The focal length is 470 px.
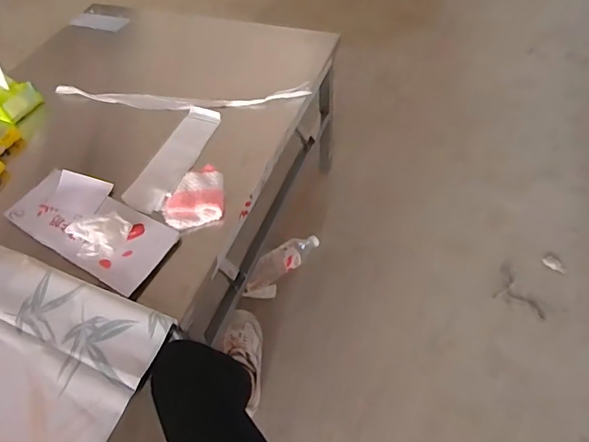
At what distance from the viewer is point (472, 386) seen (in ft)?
3.794

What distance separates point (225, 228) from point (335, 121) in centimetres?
89.6

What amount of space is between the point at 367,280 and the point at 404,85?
78.9 cm

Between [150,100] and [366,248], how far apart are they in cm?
72.9

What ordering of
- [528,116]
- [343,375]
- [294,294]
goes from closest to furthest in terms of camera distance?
1. [343,375]
2. [294,294]
3. [528,116]

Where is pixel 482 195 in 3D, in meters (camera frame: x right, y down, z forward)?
(0.534, -0.082, 1.415)

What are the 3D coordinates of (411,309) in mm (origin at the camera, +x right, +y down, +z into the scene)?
(291, 219, 1280)

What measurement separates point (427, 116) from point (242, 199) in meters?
0.995

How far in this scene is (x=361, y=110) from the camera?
1.623m

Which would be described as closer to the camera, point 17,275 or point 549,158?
point 17,275

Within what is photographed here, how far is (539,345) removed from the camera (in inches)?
47.48

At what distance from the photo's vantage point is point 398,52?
1874 millimetres

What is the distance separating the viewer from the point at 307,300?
1.244 meters

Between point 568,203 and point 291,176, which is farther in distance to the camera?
point 568,203

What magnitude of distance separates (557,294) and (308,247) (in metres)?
0.620

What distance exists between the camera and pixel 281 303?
1.248 metres

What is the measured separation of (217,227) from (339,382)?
1.661ft

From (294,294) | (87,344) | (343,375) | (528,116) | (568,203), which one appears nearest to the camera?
(87,344)

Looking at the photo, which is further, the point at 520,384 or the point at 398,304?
the point at 398,304

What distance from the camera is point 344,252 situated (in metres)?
1.364

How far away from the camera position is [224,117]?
95.0 cm

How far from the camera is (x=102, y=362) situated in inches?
25.41

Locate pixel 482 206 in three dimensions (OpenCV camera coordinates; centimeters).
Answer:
(52.6, -4.9, 139.9)
